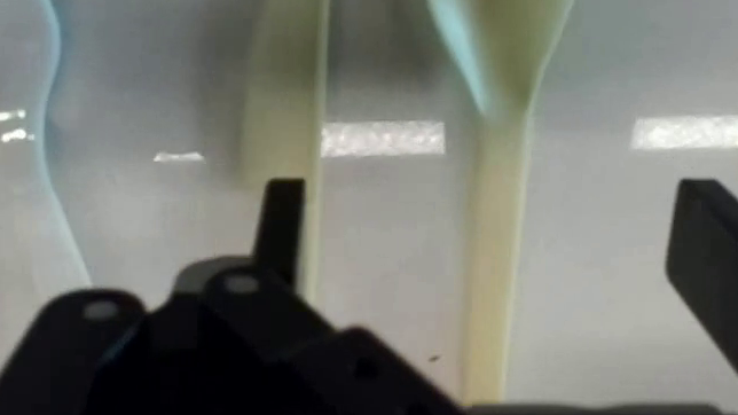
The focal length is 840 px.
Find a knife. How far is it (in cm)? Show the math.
Position in the image: (293, 80)
Opposite edges: (244, 90), (326, 95)
Apparent span = sqrt((326 - 244)^2 + (95 - 90)^2) = 82 px
Actual span: about 1.7 cm
Distance from the camera = focal length * actual span / apparent span = 840 * 1.7 / 82 = 17.4 cm
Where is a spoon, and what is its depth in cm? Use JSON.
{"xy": [504, 126], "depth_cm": 19.0}
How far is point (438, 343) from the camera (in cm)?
20.8
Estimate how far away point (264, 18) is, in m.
0.17
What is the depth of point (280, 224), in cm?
14.1
